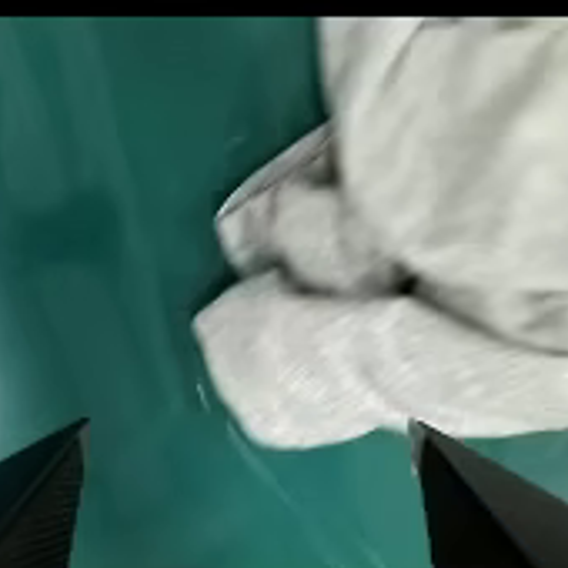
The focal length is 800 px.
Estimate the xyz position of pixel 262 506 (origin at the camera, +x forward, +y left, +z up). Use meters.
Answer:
(0.370, 0.010, -0.103)

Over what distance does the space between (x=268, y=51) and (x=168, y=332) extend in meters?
0.122

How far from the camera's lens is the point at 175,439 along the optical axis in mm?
348

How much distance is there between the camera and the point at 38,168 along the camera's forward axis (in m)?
0.306

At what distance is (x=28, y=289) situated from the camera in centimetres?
31.4

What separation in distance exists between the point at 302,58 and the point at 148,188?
0.082 meters

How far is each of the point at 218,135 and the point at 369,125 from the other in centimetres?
6.0

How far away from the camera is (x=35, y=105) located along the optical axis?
30.1cm

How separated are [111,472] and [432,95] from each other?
0.205m

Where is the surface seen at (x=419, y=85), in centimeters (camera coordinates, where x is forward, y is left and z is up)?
(31.5, -5.2, 7.7)

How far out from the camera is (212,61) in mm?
320

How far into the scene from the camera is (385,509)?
1.292 feet

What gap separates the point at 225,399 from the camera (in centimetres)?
33.9

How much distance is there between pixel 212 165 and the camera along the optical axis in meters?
0.328

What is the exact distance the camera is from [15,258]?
1.016 ft

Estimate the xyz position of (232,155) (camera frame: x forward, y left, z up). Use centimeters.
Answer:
(33.0, 2.1, 5.3)

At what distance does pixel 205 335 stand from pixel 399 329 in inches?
3.12

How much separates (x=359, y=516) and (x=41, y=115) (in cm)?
23.5
